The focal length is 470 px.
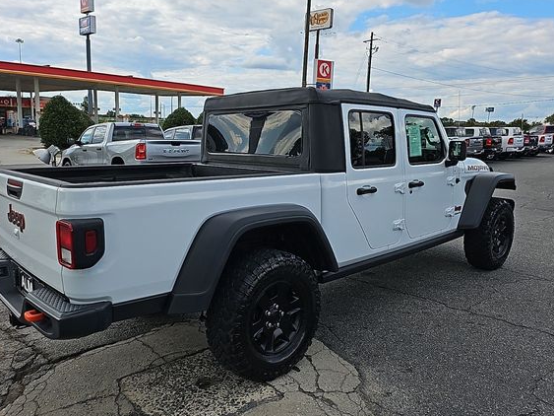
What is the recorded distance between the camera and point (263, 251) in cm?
308

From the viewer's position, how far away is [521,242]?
23.5ft

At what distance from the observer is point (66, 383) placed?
304cm

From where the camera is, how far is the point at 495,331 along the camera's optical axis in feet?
12.9

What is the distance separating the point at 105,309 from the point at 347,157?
2.08 m

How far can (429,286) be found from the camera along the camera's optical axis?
5.05m

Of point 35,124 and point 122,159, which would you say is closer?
point 122,159

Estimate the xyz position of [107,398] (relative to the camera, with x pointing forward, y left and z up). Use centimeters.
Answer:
(288, 104, -117)

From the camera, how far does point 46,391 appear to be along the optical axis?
2.95 metres

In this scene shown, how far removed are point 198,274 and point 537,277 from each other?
14.4 feet

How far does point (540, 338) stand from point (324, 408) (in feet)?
6.88

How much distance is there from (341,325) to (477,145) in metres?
21.5

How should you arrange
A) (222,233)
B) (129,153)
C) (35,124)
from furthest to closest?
(35,124), (129,153), (222,233)

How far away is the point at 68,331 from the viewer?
7.65ft

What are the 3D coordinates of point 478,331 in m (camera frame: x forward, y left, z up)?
(3.92, -1.68, -1.03)

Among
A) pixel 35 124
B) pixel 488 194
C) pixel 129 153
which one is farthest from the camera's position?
pixel 35 124

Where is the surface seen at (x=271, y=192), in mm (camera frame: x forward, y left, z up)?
(3079, 38, 99)

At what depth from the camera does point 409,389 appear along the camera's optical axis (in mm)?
3042

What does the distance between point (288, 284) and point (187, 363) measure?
95 cm

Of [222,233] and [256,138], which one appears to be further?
[256,138]

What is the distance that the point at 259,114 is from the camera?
158 inches

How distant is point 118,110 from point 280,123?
40341 mm

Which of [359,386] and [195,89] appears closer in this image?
[359,386]
